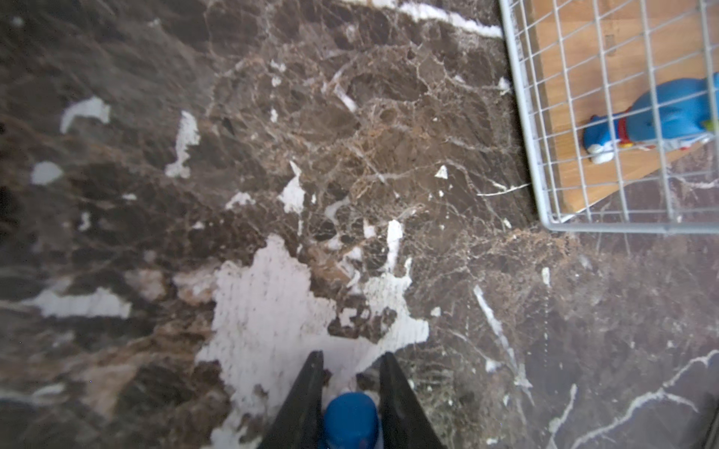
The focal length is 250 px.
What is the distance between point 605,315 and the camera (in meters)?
0.177

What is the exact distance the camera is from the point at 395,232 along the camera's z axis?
11.0cm

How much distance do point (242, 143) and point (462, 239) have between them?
0.348 ft

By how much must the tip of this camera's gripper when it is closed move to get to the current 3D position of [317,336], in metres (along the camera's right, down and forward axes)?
(-0.013, -0.009, 0.002)

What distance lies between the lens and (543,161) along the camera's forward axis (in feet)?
0.453

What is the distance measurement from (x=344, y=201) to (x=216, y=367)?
70mm

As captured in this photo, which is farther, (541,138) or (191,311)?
(541,138)

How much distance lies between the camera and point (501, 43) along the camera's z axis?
0.134 metres

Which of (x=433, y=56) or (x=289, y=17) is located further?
(x=433, y=56)

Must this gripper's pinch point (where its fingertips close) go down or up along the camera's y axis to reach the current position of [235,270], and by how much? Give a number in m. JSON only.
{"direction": "up", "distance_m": 0.035}

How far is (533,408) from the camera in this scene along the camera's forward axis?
0.149 metres

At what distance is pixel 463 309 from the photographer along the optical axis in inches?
4.97

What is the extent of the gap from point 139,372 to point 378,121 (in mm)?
117

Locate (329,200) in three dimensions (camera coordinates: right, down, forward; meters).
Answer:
(-0.009, -0.008, 0.099)

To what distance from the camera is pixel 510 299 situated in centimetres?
13.9

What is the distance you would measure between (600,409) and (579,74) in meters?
0.209

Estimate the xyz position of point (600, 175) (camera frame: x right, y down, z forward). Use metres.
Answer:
(0.147, -0.026, 0.148)

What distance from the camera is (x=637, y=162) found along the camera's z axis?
0.541 feet

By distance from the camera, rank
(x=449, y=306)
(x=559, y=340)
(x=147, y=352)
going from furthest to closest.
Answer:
1. (x=559, y=340)
2. (x=449, y=306)
3. (x=147, y=352)

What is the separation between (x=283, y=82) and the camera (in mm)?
92

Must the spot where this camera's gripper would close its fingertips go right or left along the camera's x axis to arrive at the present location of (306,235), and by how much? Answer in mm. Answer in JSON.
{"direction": "left", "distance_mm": 17}

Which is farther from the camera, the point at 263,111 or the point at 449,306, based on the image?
the point at 449,306

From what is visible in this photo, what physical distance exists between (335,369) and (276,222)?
60 millimetres

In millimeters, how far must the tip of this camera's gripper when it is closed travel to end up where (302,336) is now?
21

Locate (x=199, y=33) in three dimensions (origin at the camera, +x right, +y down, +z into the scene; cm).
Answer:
(-4.9, -5.8, 8.1)

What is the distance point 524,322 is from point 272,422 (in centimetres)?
14.0

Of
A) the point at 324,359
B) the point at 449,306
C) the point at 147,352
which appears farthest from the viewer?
the point at 449,306
